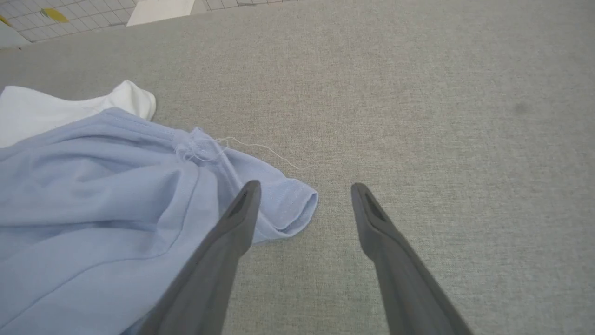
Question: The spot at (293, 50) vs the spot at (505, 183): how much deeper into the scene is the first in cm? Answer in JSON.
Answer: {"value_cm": 6.5}

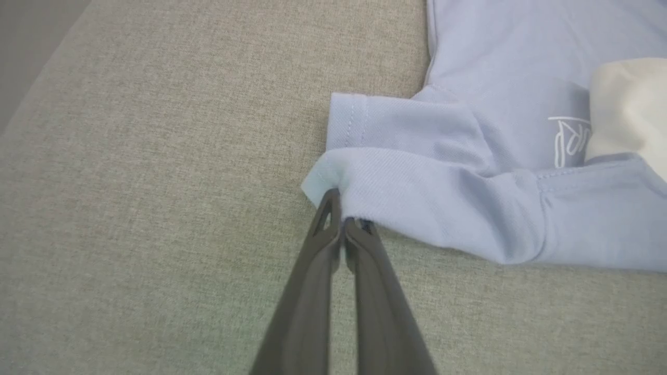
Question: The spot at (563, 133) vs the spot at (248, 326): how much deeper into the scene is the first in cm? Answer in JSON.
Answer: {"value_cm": 4.2}

